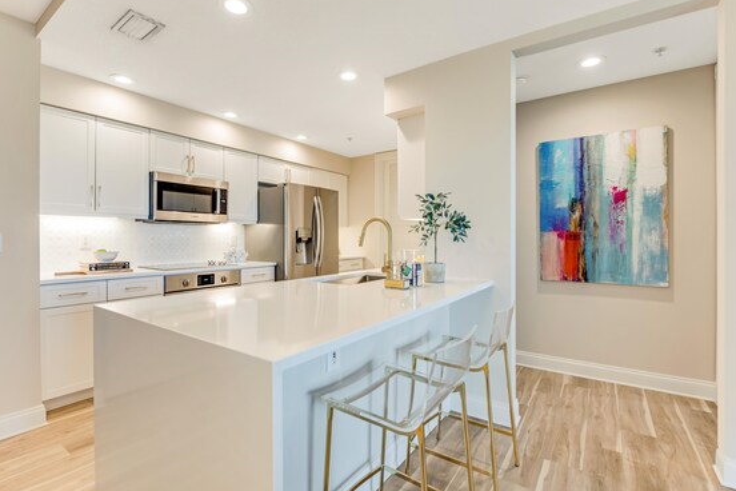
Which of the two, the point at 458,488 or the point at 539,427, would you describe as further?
the point at 539,427

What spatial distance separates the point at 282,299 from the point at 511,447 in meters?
1.60

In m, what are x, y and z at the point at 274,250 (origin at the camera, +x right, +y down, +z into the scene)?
(-1.11, 0.05, 4.33)

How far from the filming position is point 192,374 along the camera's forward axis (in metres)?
1.05

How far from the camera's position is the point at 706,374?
2806mm

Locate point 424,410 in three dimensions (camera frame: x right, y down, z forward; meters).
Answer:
(0.19, 0.56, 1.25)

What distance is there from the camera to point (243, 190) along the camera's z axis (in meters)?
4.20

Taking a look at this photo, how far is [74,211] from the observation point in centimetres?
290

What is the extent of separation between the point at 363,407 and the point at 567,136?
293 cm

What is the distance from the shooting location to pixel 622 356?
3093 millimetres

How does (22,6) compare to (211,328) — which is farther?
(22,6)

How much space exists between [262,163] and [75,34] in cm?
227

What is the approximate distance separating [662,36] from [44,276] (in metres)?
4.72

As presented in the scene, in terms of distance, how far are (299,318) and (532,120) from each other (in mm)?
3146

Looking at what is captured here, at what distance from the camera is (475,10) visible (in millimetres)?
2079

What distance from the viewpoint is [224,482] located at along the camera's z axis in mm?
983

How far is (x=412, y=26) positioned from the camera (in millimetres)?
2234

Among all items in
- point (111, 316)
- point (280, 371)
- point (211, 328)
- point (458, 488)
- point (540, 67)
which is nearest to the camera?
point (280, 371)

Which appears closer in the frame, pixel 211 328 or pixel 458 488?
pixel 211 328

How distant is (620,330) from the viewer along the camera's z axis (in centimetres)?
310

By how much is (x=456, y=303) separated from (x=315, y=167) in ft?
11.0

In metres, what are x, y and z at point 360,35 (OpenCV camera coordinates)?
(-0.05, -1.34, 2.33)

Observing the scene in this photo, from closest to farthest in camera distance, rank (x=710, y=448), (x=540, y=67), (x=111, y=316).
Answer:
(x=111, y=316), (x=710, y=448), (x=540, y=67)
